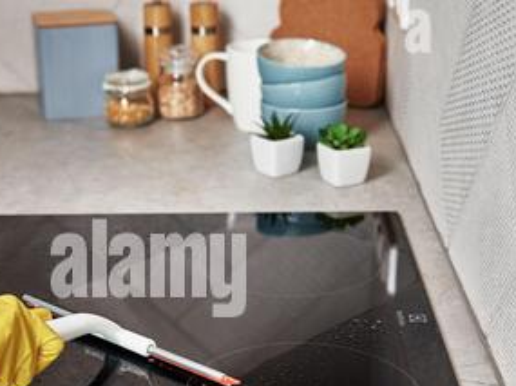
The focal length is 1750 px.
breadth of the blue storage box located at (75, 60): 0.11 m
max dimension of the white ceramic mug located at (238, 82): 0.12 m
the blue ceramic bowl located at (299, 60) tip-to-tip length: 0.11 m
